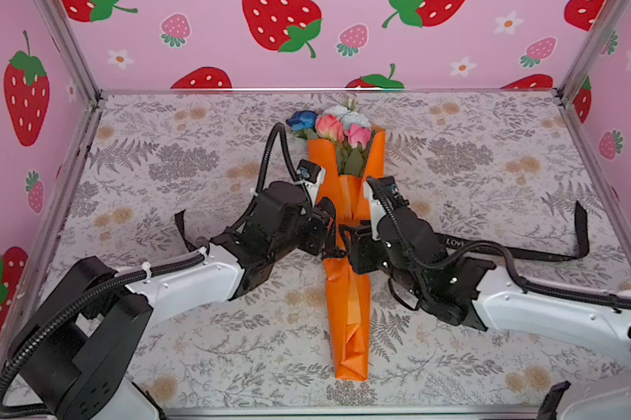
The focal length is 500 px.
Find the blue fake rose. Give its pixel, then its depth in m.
(304, 118), 1.119 m
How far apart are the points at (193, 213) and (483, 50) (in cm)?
77.0
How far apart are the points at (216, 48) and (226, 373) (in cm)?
70.7
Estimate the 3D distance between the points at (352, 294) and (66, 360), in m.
0.515
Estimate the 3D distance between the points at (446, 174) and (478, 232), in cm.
14.8
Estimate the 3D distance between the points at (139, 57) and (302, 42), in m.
0.394
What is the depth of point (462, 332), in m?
0.871
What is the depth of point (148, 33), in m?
1.147
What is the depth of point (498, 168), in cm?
110.2
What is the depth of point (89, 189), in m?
1.067
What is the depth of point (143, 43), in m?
1.172
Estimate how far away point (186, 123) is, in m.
1.180
